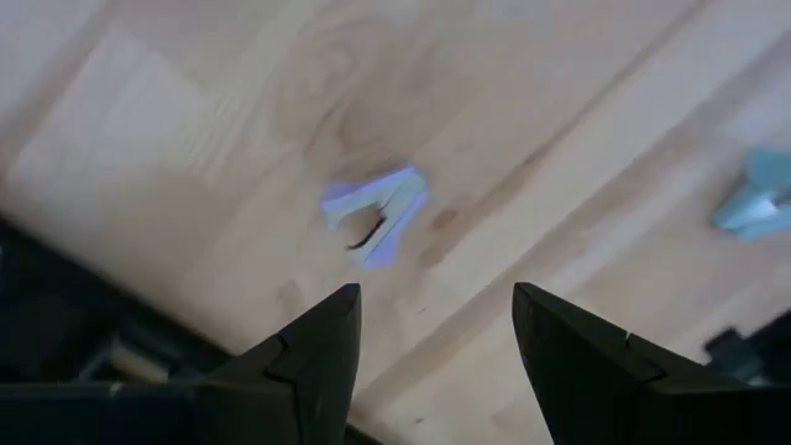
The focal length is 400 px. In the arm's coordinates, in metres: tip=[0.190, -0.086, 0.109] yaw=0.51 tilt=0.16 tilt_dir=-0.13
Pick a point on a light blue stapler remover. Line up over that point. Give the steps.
Light blue stapler remover: at (754, 215)
Going straight down, the gripper lands at: (390, 169)
Error right in the image ≈ 0.212 m
Error up in the image ≈ -0.030 m
Image right, in the arm's axes = (cos(yaw), sin(yaw)) = (cos(0.51), sin(0.51)) = (0.873, 0.488)
Image up, in the arm's axes = (-sin(yaw), cos(yaw)) = (-0.488, 0.873)
Move = error right * image right + error up * image up = 0.212 * (0.873, 0.488) + (-0.030) * (-0.488, 0.873) = (0.200, 0.077) m
New position = tip + move = (0.190, -0.086) + (0.200, 0.077) = (0.390, -0.009) m
Distance to move = sqrt(0.200^2 + 0.077^2) = 0.214 m
Already lined up (within 0.02 m)? 0.214 >= 0.02, so no
